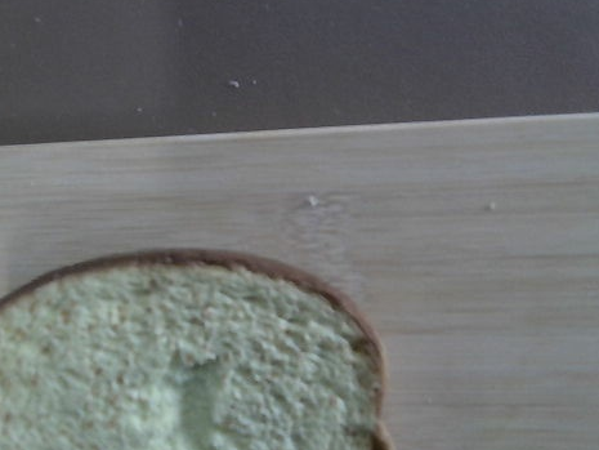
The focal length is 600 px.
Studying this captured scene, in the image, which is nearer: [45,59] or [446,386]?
[446,386]

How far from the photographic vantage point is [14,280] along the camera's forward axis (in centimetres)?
16.9

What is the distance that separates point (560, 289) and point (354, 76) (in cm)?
8.1

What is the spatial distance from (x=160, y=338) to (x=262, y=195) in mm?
47

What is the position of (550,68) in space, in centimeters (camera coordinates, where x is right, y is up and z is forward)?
(7.0, 4.4, 17.0)

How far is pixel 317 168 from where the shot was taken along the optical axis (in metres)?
0.161

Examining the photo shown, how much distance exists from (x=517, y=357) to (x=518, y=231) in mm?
33

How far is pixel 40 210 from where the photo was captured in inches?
6.61

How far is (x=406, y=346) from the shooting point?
0.159 meters

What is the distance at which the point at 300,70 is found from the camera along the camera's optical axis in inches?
6.93

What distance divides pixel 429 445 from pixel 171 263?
0.083m

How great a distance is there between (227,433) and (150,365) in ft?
0.082

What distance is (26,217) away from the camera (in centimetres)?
16.8

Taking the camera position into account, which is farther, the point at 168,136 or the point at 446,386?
the point at 168,136

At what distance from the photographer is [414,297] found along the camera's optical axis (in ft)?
0.522

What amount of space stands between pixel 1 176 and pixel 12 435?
0.235ft

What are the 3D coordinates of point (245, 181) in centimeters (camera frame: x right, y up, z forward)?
(-1.5, 1.2, 16.3)

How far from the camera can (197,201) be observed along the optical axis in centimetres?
16.4

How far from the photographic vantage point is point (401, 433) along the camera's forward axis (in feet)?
0.524

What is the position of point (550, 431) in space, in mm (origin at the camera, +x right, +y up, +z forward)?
(66, -54, 158)
